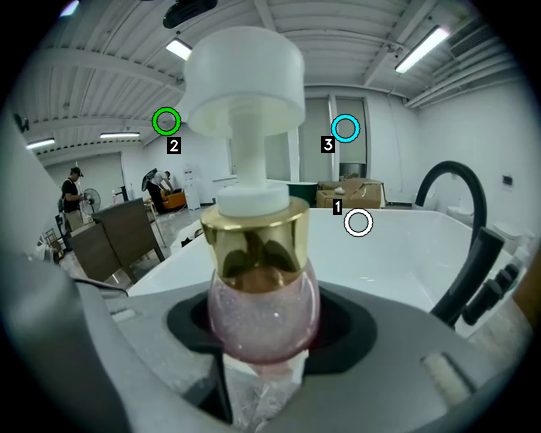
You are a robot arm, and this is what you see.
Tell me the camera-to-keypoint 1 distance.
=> Around 2.2ft.
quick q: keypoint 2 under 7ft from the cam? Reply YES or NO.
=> NO.
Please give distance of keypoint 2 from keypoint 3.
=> Around 16.4ft.
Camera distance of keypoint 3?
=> Around 7.8ft.
